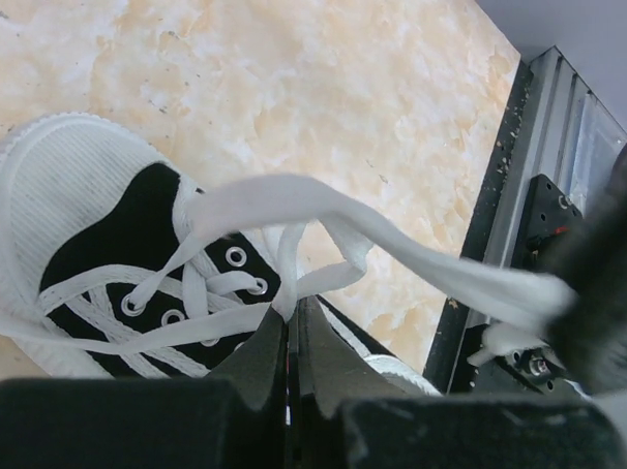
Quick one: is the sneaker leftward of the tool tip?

Yes

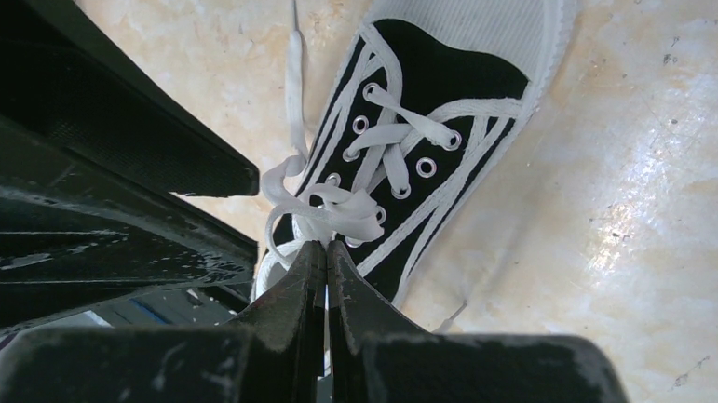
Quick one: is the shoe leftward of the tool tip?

No

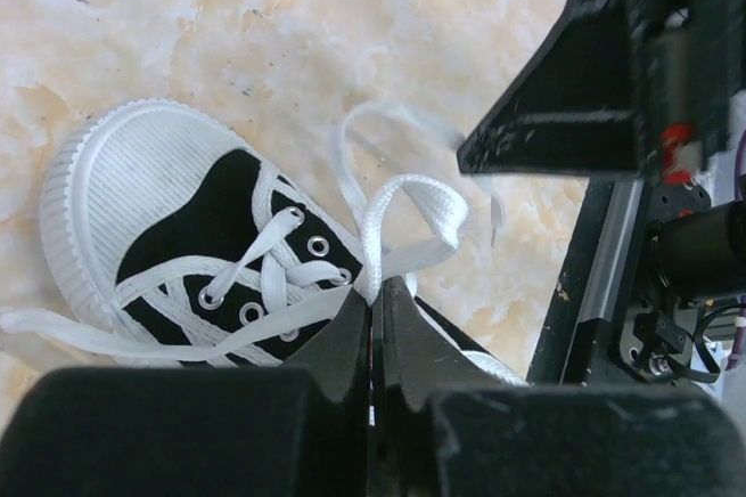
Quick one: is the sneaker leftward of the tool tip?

Yes

